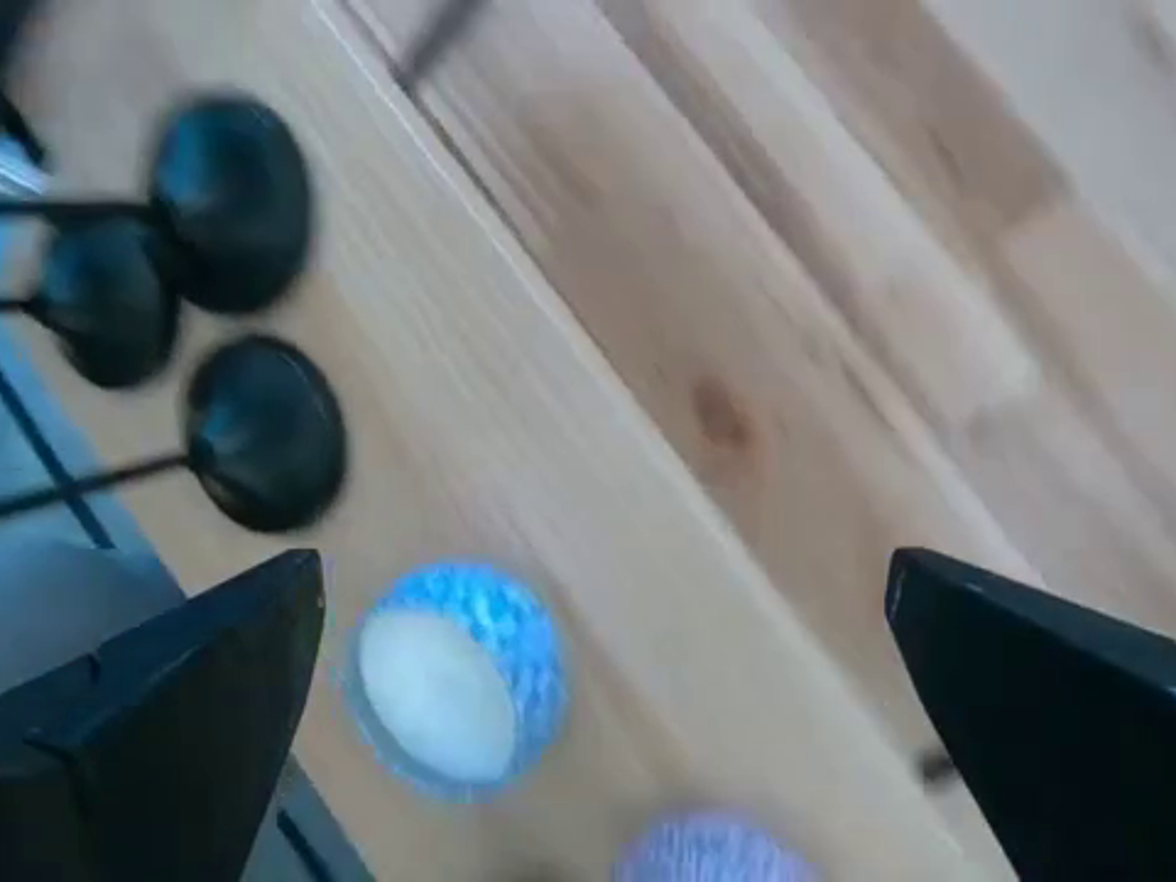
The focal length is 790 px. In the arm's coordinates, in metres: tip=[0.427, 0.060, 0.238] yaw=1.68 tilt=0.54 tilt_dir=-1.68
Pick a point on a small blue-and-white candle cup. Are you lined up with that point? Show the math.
Small blue-and-white candle cup: at (452, 674)
Spot straight below the gripper: (887, 357)
Gap right in the picture ≈ -0.078 m
Gap up in the picture ≈ -0.070 m
Picture right, in the arm's axes = (cos(yaw), sin(yaw)) = (cos(1.68), sin(1.68)) = (-0.109, 0.994)
Picture up, in the arm's axes = (-sin(yaw), cos(yaw)) = (-0.994, -0.109)
Move = gap right · picture right + gap up · picture up = -0.078 · (-0.109, 0.994) + (-0.070) · (-0.994, -0.109) = (0.078, -0.070) m
New position = tip + move = (0.427, 0.060) + (0.078, -0.070) = (0.505, -0.010) m
Distance to move = √(0.078² + (-0.070)²) = 0.105 m
Lined up (within 0.02 m)? 0.105 ≥ 0.02, so no
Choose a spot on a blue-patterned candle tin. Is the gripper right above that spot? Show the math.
Blue-patterned candle tin: at (459, 589)
Spot straight below the gripper: (887, 357)
Gap right in the picture ≈ -0.084 m
Gap up in the picture ≈ -0.050 m
Picture right, in the arm's axes = (cos(yaw), sin(yaw)) = (cos(1.68), sin(1.68)) = (-0.109, 0.994)
Picture up, in the arm's axes = (-sin(yaw), cos(yaw)) = (-0.994, -0.109)
Move = gap right · picture right + gap up · picture up = -0.084 · (-0.109, 0.994) + (-0.050) · (-0.994, -0.109) = (0.059, -0.078) m
New position = tip + move = (0.427, 0.060) + (0.059, -0.078) = (0.486, -0.018) m
Distance to move = √(0.059² + (-0.078)²) = 0.098 m
Lined up (within 0.02 m)? 0.098 ≥ 0.02, so no
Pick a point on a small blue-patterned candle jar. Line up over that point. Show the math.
Small blue-patterned candle jar: at (704, 846)
Spot straight below the gripper: (887, 357)
Gap right in the picture ≈ -0.011 m
Gap up in the picture ≈ -0.106 m
Picture right, in the arm's axes = (cos(yaw), sin(yaw)) = (cos(1.68), sin(1.68)) = (-0.109, 0.994)
Picture up, in the arm's axes = (-sin(yaw), cos(yaw)) = (-0.994, -0.109)
Move = gap right · picture right + gap up · picture up = -0.011 · (-0.109, 0.994) + (-0.106) · (-0.994, -0.109) = (0.107, 0.001) m
New position = tip + move = (0.427, 0.060) + (0.107, 0.001) = (0.534, 0.061) m
Distance to move = √(0.107² + 0.001²) = 0.107 m
Lined up already (within 0.02 m)? 0.107 ≥ 0.02, so no
